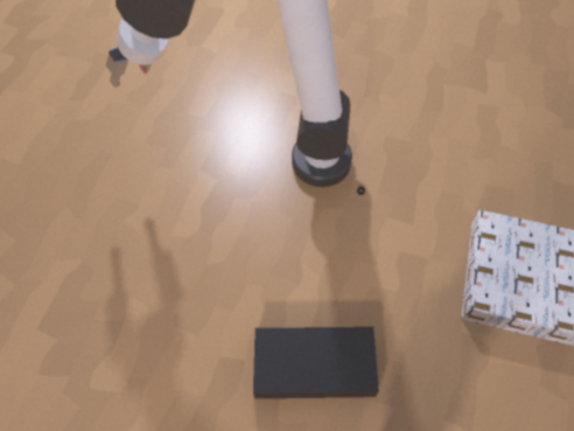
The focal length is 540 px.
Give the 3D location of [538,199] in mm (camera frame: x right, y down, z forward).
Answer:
(521, -34, 1102)

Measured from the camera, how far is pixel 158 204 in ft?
3.637

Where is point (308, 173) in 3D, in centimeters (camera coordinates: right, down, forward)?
(4.4, -8.5, 110.0)

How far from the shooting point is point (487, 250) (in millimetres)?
985

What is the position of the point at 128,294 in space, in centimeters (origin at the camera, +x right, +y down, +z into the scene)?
(-29.2, 14.7, 101.0)

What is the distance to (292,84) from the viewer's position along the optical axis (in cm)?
127.1

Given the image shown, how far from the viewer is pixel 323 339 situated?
915 millimetres

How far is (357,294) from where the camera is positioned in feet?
3.287

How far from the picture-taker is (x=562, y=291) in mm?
941

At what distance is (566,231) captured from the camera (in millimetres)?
1002

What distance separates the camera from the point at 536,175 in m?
1.132

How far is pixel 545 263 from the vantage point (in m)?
0.970

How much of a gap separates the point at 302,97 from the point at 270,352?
440 mm
